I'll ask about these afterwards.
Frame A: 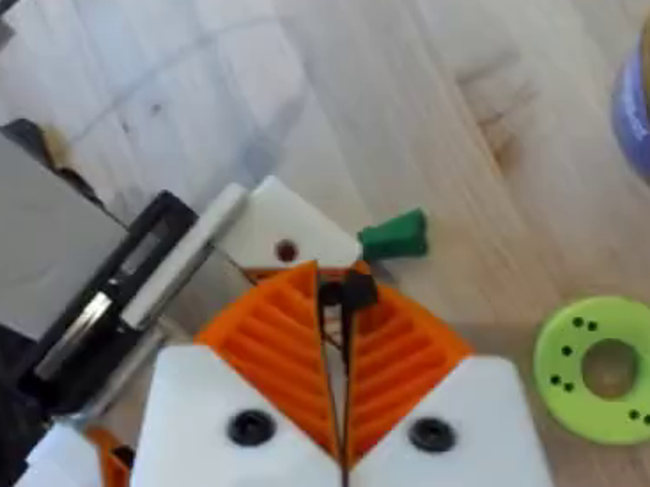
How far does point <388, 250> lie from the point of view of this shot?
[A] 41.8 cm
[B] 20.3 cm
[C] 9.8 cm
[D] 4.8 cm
[A] 41.8 cm
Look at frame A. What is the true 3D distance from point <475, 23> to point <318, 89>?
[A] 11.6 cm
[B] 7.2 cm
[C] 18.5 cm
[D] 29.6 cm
[A] 11.6 cm
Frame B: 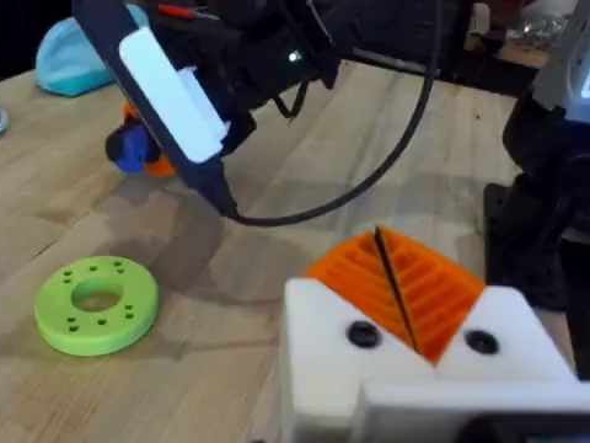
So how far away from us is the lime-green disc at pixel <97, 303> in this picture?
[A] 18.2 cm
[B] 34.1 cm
[B] 34.1 cm
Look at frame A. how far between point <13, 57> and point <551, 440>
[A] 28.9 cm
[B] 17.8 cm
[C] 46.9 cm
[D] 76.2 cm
[C] 46.9 cm
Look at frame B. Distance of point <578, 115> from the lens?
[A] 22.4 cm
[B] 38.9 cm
[B] 38.9 cm
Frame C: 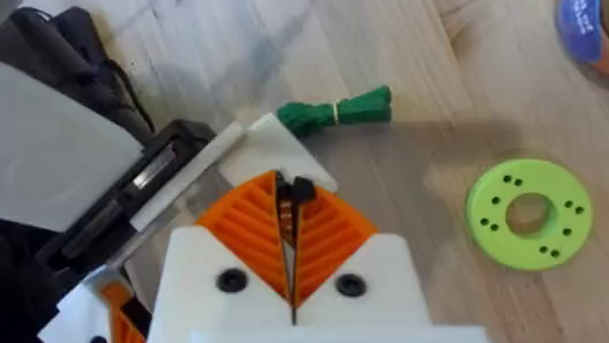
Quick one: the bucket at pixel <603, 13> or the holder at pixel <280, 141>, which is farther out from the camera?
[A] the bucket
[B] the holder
[A] the bucket
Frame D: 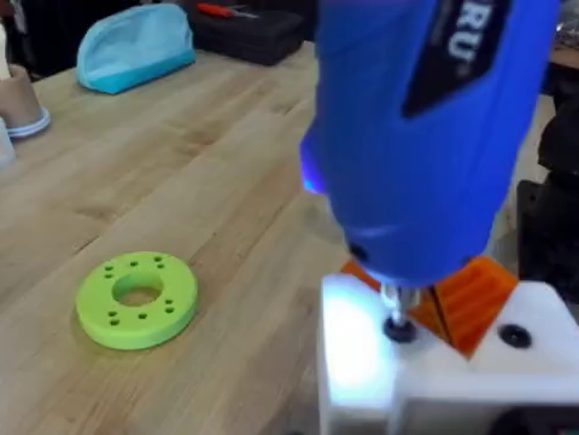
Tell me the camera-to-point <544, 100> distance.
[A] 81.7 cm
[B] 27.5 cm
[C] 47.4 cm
[A] 81.7 cm
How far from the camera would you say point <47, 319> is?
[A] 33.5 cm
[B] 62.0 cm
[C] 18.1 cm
[A] 33.5 cm
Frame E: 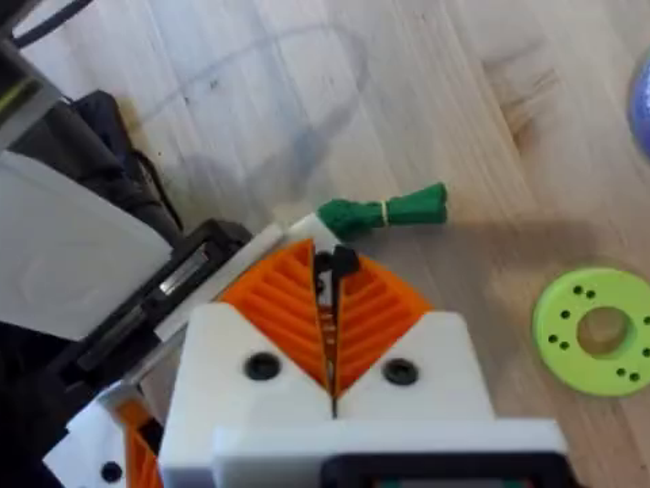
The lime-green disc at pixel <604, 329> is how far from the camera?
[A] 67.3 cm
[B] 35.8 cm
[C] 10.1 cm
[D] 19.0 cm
[B] 35.8 cm
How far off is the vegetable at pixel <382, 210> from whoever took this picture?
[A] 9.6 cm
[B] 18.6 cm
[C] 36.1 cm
[C] 36.1 cm
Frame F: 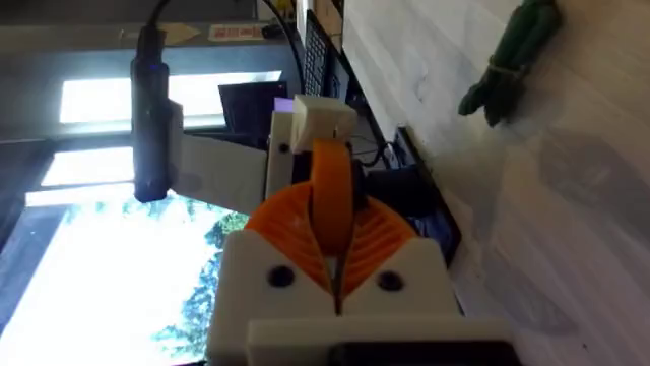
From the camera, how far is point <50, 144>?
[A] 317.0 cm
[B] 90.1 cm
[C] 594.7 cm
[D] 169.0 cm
[A] 317.0 cm
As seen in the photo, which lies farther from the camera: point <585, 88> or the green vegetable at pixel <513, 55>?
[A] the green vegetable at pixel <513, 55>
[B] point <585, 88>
[A] the green vegetable at pixel <513, 55>
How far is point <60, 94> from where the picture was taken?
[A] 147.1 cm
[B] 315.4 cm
[B] 315.4 cm
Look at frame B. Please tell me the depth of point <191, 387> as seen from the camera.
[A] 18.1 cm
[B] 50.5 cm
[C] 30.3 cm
[C] 30.3 cm
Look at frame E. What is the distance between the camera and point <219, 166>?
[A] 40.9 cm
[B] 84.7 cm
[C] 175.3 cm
[A] 40.9 cm
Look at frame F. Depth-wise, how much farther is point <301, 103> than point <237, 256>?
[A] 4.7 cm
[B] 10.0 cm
[B] 10.0 cm
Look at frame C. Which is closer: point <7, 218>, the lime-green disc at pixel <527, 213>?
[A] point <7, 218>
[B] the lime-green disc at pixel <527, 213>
[A] point <7, 218>
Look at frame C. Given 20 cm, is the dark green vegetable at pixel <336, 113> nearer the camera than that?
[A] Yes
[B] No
[B] No
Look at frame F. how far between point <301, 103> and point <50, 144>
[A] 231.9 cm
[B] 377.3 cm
[B] 377.3 cm
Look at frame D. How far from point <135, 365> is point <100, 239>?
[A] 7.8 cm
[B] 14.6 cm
[B] 14.6 cm
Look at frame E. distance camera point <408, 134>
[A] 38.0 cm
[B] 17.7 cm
[A] 38.0 cm
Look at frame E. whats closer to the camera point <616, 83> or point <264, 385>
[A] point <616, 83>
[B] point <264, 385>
[B] point <264, 385>
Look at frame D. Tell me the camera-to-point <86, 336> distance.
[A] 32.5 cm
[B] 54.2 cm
[A] 32.5 cm
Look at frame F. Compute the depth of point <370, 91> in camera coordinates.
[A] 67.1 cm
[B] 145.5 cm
[A] 67.1 cm
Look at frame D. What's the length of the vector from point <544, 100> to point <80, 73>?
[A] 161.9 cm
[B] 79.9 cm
[B] 79.9 cm
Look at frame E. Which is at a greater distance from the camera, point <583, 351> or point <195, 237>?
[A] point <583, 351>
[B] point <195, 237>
[A] point <583, 351>
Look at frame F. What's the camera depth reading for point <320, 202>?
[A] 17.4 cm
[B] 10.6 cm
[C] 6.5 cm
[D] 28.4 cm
[A] 17.4 cm
